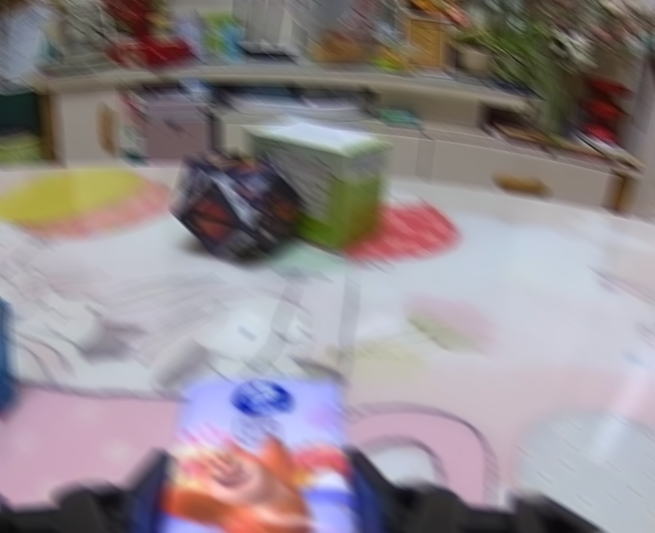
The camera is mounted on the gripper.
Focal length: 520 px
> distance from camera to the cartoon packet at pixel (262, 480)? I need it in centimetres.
Around 10 centimetres
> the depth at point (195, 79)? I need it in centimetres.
Around 123 centimetres
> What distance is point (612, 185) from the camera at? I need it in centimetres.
Around 120 centimetres
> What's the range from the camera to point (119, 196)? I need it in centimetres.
Around 40 centimetres
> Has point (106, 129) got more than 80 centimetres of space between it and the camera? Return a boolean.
True
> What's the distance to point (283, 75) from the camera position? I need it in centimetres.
Around 122 centimetres
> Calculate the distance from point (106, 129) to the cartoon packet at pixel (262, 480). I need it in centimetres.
Around 142 centimetres
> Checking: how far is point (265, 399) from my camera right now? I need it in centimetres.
Around 13 centimetres
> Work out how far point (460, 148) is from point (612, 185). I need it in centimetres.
Around 43 centimetres
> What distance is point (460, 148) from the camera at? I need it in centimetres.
Around 122 centimetres
